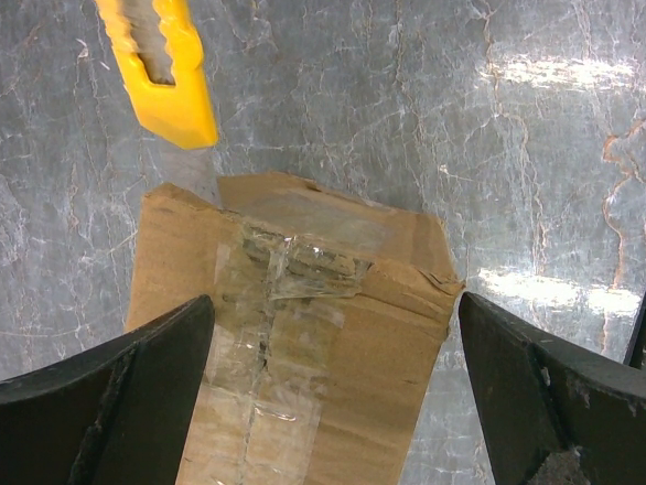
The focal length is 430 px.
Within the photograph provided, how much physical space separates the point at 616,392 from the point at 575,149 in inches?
8.08

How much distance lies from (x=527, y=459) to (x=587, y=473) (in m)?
0.025

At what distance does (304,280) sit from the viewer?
0.516 feet

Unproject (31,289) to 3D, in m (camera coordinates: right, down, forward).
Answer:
(-0.230, 0.037, 0.347)

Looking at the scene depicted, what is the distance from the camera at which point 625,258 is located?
236 mm

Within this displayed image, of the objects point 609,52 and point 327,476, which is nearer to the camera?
point 327,476

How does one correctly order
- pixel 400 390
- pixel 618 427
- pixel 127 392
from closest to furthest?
pixel 618 427, pixel 127 392, pixel 400 390

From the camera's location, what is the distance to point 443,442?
11.20 inches

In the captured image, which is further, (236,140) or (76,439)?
(236,140)

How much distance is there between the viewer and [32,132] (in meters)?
0.318

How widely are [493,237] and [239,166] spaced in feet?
0.540

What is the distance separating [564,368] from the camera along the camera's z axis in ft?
0.265

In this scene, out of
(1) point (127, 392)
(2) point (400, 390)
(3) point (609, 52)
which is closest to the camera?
(1) point (127, 392)

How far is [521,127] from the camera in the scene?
23.7 centimetres

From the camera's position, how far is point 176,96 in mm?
113

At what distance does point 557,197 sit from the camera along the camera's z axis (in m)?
0.239

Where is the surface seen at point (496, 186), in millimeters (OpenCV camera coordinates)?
(101, -32, 246)

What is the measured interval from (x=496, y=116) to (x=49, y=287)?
34.4cm

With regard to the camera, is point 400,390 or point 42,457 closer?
point 42,457

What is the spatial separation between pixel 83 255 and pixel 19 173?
7.6cm

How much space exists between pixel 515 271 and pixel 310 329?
5.95 inches

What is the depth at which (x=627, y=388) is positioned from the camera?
69mm

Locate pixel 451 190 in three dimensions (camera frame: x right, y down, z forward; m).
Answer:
(0.076, -0.031, 0.253)
